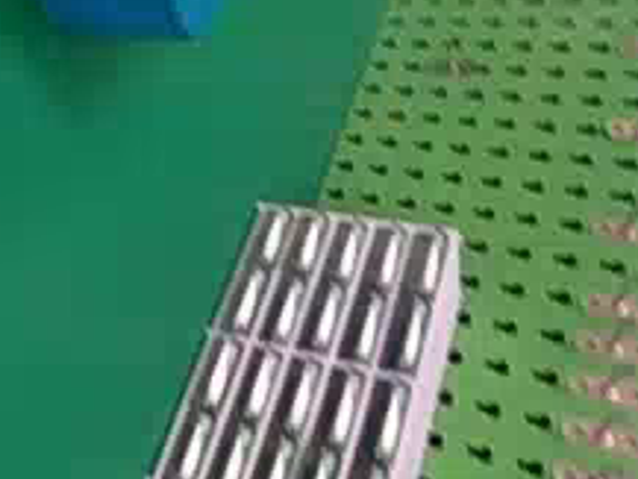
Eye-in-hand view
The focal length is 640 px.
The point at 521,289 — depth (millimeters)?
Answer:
789
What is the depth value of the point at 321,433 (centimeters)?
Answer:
58.2
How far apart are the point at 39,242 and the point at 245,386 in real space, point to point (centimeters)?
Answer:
27.8
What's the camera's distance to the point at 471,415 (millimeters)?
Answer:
715
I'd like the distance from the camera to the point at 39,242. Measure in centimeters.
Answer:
41.2
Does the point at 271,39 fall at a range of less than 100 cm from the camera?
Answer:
Yes.
